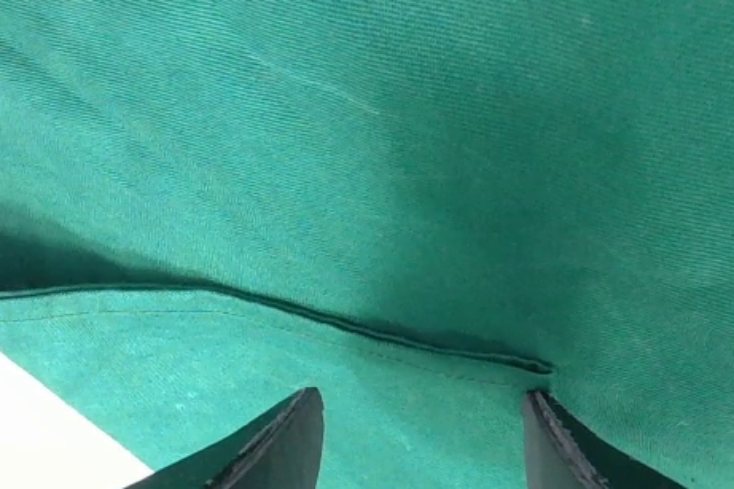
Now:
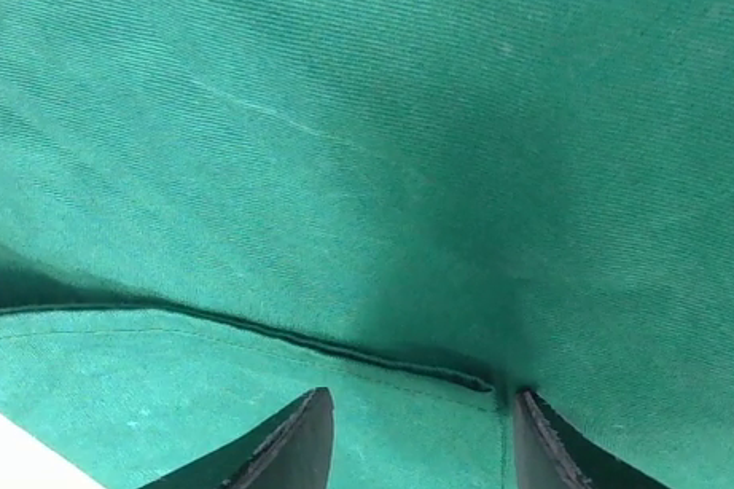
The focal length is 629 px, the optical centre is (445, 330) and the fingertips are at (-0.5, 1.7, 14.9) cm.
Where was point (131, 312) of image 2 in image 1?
[180, 294]
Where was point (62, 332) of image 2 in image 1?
[113, 311]
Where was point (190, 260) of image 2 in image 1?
[241, 242]
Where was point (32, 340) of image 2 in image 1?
[84, 319]
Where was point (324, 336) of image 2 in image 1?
[373, 323]
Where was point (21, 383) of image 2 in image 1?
[73, 361]
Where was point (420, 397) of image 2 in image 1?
[471, 386]
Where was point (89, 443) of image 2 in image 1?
[136, 424]
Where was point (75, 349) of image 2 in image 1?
[124, 329]
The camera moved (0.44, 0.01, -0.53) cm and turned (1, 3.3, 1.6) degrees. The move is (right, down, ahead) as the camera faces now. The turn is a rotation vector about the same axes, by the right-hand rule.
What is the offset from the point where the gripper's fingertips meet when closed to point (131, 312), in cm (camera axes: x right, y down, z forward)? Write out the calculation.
In image 1: (180, 294)
Lens distortion: small
Corrected for the turn = (180, 294) rotated by (-1, -3.3, -1.6) degrees = (136, 312)
Disparity in x = 136 - 131 = 5 px, too small to triangulate
Depth ≈ 17.1 cm
Right of the camera = (x - centre x) · depth / focal length = (131 - 445) · 17.1 / 629 = -8.5 cm
Down from the camera = (y - centre y) · depth / focal length = (312 - 330) · 17.1 / 629 = -0.5 cm
From the fingertips = (right, down, depth) - fingertips = (-8.5, -0.5, 17.1) - (-0.5, 1.7, 14.9) = (-8.0, -2.2, 2.2) cm
Between the fingers? no
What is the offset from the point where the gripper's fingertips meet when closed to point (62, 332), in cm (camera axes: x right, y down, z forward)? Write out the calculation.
In image 1: (113, 311)
Lens distortion: small
Corrected for the turn = (113, 311) rotated by (-1, -3.3, -1.6) degrees = (65, 332)
Disparity in x = 65 - 62 = 3 px, too small to triangulate
Depth ≈ 17.5 cm
Right of the camera ≈ -10.8 cm
Down from the camera ≈ 0.0 cm
From the fingertips = (right, down, depth) - fingertips = (-10.8, 0.0, 17.5) - (-0.5, 1.7, 14.9) = (-10.3, -1.7, 2.6) cm
Between the fingers? no
